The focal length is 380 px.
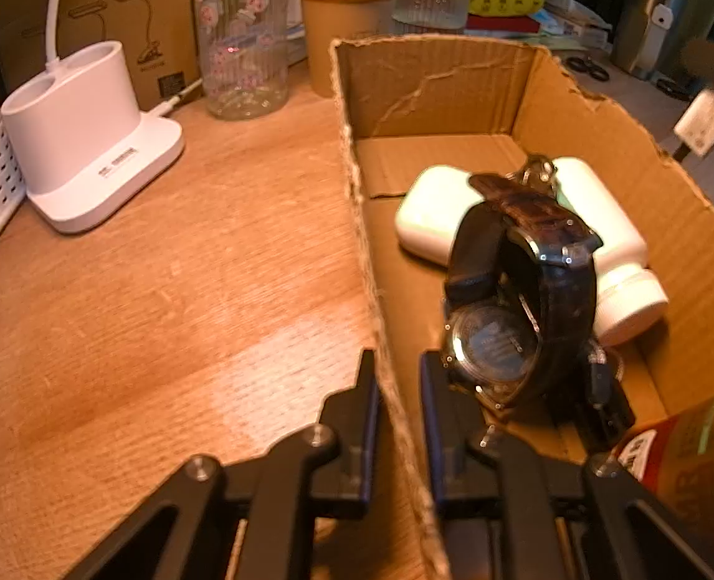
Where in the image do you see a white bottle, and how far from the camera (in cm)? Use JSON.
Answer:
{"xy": [616, 252], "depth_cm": 11.6}

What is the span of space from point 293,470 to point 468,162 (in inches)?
7.42

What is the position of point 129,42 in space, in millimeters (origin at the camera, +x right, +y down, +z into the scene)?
(-169, -171, 195)

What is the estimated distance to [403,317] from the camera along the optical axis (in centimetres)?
14.8

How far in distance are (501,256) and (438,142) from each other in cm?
11.4

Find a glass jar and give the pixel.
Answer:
(240, 40)

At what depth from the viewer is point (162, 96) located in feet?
0.790

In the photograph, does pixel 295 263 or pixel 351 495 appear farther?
pixel 295 263

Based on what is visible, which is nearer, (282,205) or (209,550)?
(209,550)

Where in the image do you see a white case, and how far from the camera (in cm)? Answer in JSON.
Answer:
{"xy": [435, 220], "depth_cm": 14.8}

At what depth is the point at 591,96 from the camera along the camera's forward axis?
146 mm

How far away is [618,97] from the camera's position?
1.013 feet

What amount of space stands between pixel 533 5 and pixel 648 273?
16.66 inches

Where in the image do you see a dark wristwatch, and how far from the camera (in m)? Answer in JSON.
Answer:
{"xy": [516, 290], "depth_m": 0.133}

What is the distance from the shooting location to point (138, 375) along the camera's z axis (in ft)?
0.428

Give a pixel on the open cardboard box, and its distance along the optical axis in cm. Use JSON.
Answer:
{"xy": [704, 238], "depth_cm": 9.7}

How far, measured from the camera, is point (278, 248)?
169mm

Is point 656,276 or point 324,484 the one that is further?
point 656,276

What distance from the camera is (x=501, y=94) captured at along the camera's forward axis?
0.200 m

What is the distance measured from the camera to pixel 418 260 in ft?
0.536

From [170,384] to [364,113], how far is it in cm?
17.2

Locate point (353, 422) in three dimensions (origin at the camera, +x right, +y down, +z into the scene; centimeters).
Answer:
(-0.1, 3.1, 8.7)
